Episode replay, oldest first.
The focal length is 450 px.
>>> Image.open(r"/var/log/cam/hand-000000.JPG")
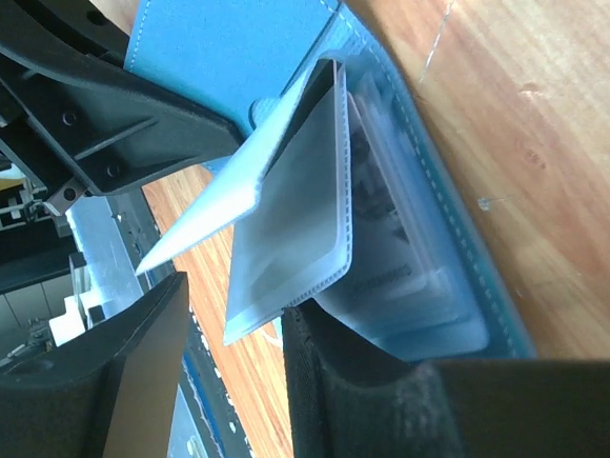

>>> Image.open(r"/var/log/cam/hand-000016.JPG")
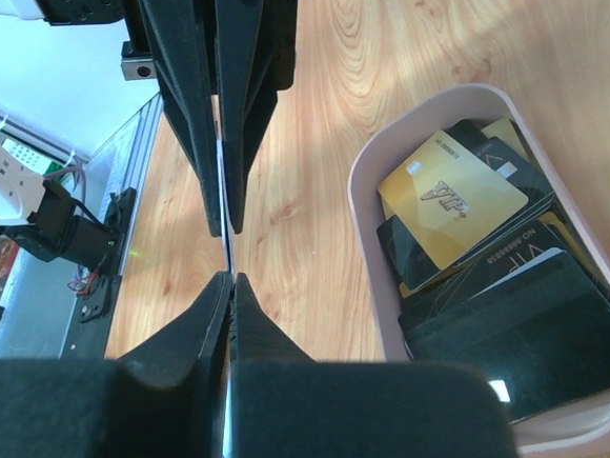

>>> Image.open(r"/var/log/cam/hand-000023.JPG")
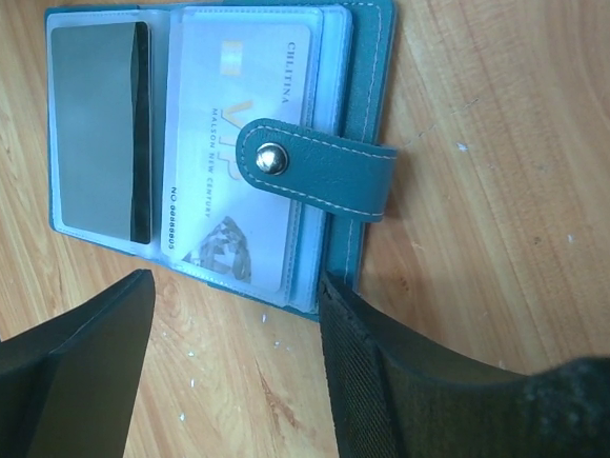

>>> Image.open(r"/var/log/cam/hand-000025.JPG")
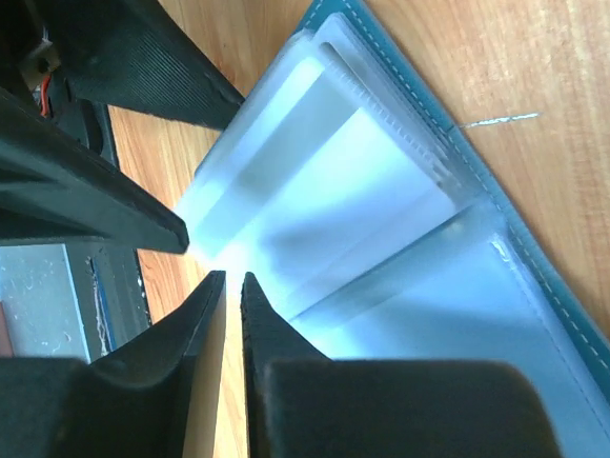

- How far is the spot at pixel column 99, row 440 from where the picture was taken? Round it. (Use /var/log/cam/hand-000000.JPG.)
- 0.06 m.
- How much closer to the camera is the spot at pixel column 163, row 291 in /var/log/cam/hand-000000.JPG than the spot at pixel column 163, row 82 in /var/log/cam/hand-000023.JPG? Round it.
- 0.04 m.
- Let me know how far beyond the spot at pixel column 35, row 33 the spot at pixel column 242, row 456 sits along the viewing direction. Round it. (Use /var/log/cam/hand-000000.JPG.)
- 0.16 m.
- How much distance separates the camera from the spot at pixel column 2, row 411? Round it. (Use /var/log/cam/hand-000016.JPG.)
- 0.03 m.
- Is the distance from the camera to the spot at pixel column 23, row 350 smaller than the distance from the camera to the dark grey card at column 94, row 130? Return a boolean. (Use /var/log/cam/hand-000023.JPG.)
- True
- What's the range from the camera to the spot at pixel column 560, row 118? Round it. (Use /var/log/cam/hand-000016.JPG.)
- 0.27 m.
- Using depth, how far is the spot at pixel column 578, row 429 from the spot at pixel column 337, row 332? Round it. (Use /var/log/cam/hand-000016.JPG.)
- 0.14 m.
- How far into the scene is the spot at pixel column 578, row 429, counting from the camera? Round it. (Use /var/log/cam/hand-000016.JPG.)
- 0.19 m.
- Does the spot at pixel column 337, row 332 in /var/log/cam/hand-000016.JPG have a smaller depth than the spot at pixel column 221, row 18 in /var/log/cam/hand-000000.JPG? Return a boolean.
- False
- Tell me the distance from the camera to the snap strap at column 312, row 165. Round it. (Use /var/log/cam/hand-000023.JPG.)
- 0.13 m.
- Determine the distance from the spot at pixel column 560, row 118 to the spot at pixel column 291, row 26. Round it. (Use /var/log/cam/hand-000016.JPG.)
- 0.17 m.
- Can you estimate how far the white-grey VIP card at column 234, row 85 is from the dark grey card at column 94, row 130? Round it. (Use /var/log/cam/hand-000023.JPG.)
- 0.07 m.
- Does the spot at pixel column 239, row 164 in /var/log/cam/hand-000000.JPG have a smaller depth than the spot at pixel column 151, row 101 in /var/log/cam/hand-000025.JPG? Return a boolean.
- True
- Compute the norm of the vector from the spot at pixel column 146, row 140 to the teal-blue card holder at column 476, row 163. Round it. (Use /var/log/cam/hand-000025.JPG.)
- 0.17 m.
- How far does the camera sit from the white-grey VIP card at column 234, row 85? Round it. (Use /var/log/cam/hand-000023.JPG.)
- 0.15 m.
